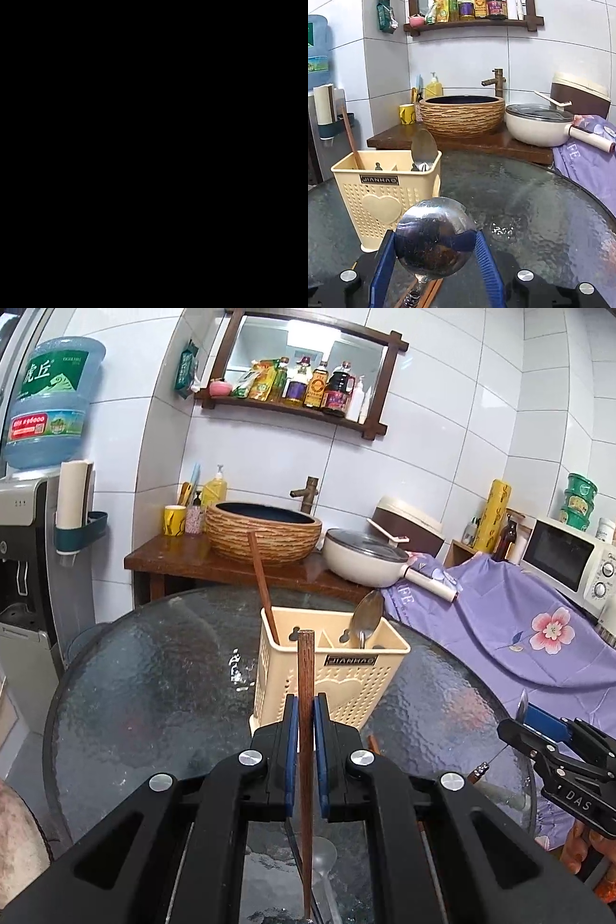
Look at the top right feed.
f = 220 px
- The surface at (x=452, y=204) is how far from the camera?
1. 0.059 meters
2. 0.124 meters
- 2
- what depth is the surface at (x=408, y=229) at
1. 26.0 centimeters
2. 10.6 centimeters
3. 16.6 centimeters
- 2
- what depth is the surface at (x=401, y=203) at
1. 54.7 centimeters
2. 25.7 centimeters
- 2
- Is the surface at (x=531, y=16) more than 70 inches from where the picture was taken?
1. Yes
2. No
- 2
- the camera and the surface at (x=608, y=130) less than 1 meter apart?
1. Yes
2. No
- 1
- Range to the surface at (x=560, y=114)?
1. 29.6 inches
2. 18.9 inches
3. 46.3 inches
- 1
